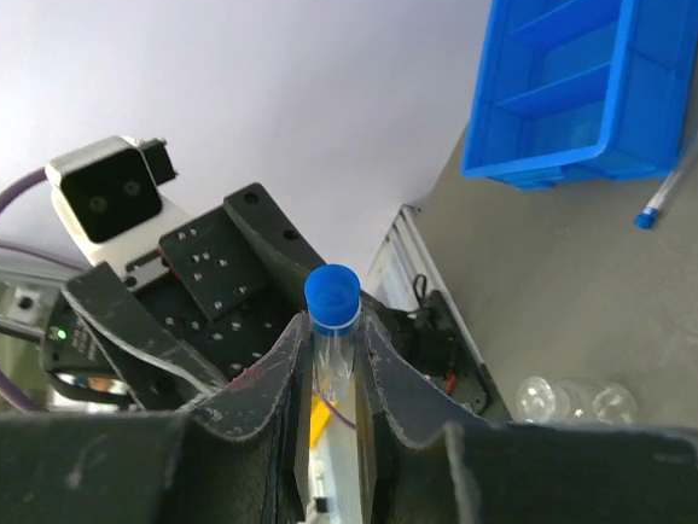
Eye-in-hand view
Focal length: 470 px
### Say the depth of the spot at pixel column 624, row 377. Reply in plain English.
39.8cm, roughly.

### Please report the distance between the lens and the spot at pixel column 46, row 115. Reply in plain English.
It's 63.4cm away.

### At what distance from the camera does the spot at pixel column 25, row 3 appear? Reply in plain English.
Maybe 55.1cm.

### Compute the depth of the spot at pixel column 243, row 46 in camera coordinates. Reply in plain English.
The depth is 62.3cm.

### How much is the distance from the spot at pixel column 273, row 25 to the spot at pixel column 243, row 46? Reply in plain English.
Close to 4.8cm.

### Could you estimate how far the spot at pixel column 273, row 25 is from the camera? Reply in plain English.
61.3cm or so.

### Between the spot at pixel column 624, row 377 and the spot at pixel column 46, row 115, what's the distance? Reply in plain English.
Best guess: 74.8cm.

